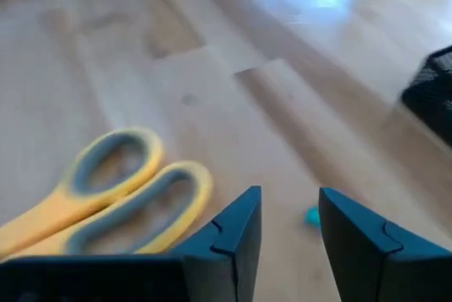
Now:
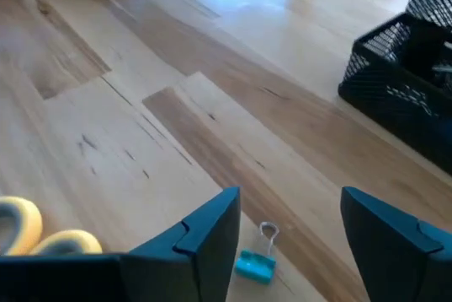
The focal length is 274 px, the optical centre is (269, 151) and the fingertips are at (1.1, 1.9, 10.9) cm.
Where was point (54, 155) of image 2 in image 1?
[164, 105]
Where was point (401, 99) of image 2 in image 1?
out of view
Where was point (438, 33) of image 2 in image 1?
out of view
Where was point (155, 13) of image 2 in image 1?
[244, 0]
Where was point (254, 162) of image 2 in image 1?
[323, 138]
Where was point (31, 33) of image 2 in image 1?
[142, 2]
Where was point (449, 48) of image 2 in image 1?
out of view
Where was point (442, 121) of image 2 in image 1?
out of view
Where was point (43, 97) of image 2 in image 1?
[153, 57]
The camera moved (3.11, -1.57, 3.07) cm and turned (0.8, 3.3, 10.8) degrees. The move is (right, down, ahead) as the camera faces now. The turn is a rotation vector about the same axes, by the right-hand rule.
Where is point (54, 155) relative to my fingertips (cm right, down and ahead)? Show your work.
Match in image 1: (164, 105)
Lens distortion: small
Corrected for the turn = (164, 105) rotated by (-0.8, -3.3, -10.8) degrees = (139, 130)
Disparity in x = 139 − 54 = 85 px
Pixels from centre = 139 − 269 = -130 px
Depth = (focal length × move right − pixels from centre × move ahead) ÷ disparity = (274 × 3.11 − (-130) × 3.07) ÷ 85 = (852.14 − (-399.1)) ÷ 85 = 1251.24 ÷ 85 = 14.7 cm
Right of the camera ≈ -11.7 cm
Down from the camera ≈ 0.2 cm
Offset = (right, down, depth) − fingertips = (-11.7, 0.2, 14.7) − (1.1, 1.9, 10.9) = (-12.8, -1.7, 3.8) cm
Is that point where the fingertips would close? no
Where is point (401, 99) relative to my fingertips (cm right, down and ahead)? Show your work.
Match in image 1: out of view, so can't triangulate
Depth ≈ 15.0 cm
Right of the camera = (x − centre x) × depth ÷ focal length = (401 − 269) × 15.0 ÷ 274 = 7.2 cm
Down from the camera = (y − centre y) × depth ÷ focal length = (99 − 151) × 15.0 ÷ 274 = -2.8 cm
Offset = (right, down, depth) − fingertips = (7.2, -2.8, 15.0) − (1.1, 1.9, 10.9) = (6.1, -4.7, 4.1) cm
Is that point where the fingertips would close? no
